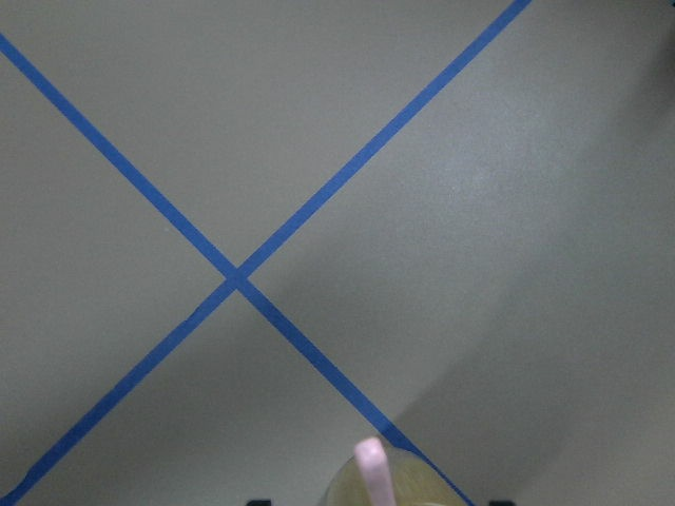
How far from the camera would you say the tan cup at (406, 487) is?
a) 0.128 metres
b) 0.075 metres
c) 0.218 metres
d) 0.373 metres
-> c)
Roughly how far is pixel (37, 194) from the tan cup at (406, 487) in the actual scene?
a) 0.576 metres
b) 0.325 metres
-> b)
Measure pixel (99, 32) to pixel (263, 116), straight line.
a) 0.331 metres
b) 0.153 metres
-> b)
How much distance lies between pixel (370, 57) and pixel (647, 460), point to point?
a) 0.242 metres
b) 0.119 metres
c) 0.170 metres
d) 0.346 metres
-> d)
what depth is pixel (370, 57) at
a) 0.384 metres
b) 0.635 metres
-> a)
0.7 metres: is pixel (263, 116) farther than that from the camera?
a) Yes
b) No
-> b)
Taking 0.77 metres as the threshold, is pixel (518, 172) beyond it from the camera?
a) No
b) Yes
-> a)
Of pixel (99, 32) and pixel (647, 460), is the latter farther from the camera?
a) Yes
b) No
-> b)
